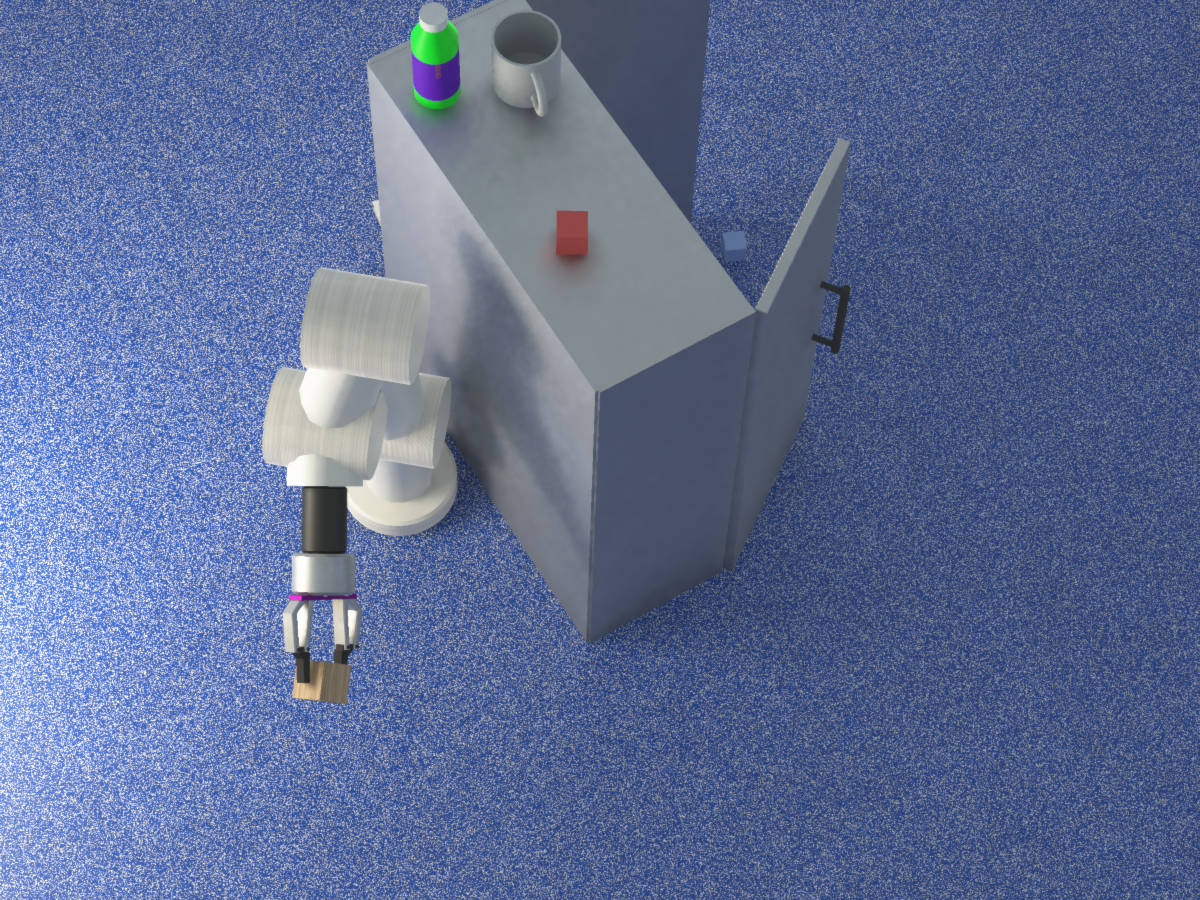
1. Estimate the distance that separates the cube at pixel (324, 683) and the mug at pixel (526, 59).
around 0.73 m
2. I'd like to know which is nearer the camera: the block at pixel (734, 246) or the bottle at pixel (435, 58).
the bottle
3. I'd like the distance from the camera to the mug at pixel (526, 59).
around 3.09 m
4. For this image, determine the depth of the cube at pixel (324, 683).
around 3.14 m
5. How far back from the lens is the spot at pixel (731, 448)?
around 3.19 m
6. Find the distance between the spot at pixel (615, 596) and the camera.
around 3.35 m
7. Find the depth of the spot at pixel (370, 277).
around 3.04 m
